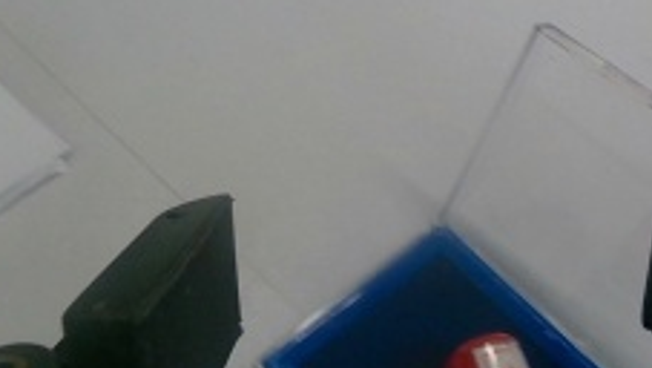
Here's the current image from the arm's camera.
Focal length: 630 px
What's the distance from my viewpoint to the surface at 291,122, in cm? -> 28.5
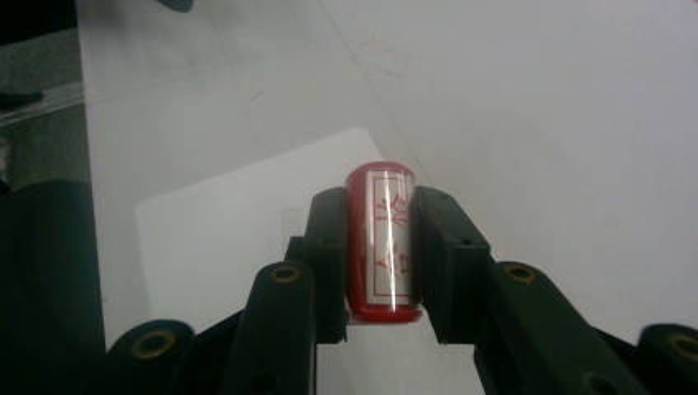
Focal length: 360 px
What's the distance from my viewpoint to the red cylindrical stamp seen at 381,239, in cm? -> 9.4
